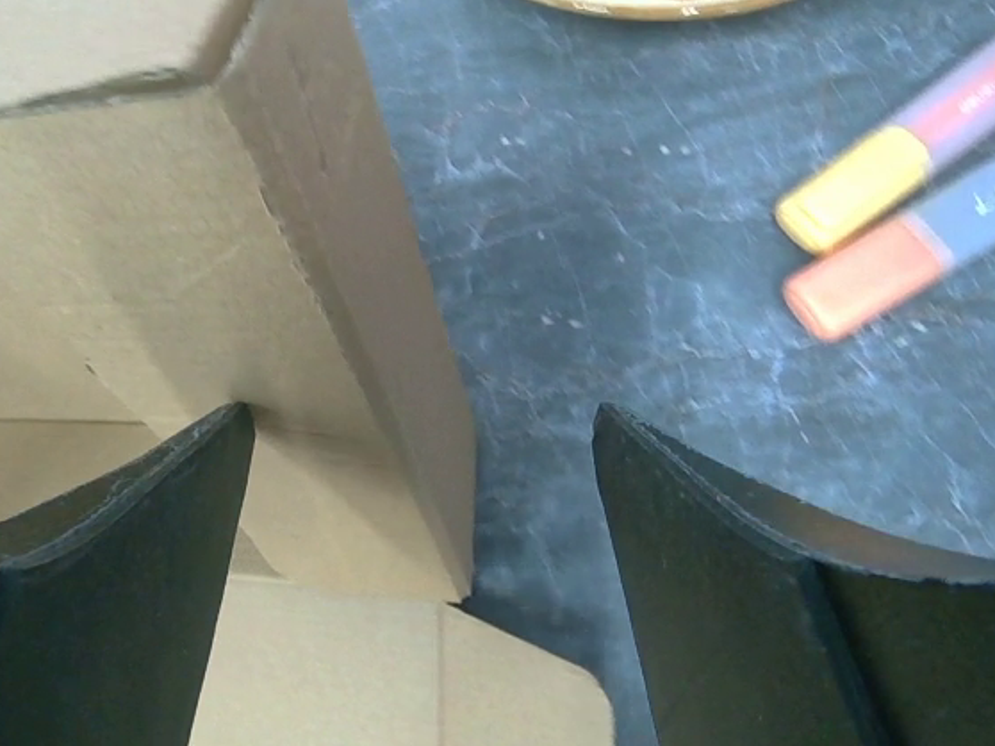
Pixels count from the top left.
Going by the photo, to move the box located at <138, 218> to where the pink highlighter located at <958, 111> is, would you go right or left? Right.
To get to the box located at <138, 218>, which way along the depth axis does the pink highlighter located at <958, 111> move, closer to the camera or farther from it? Closer.
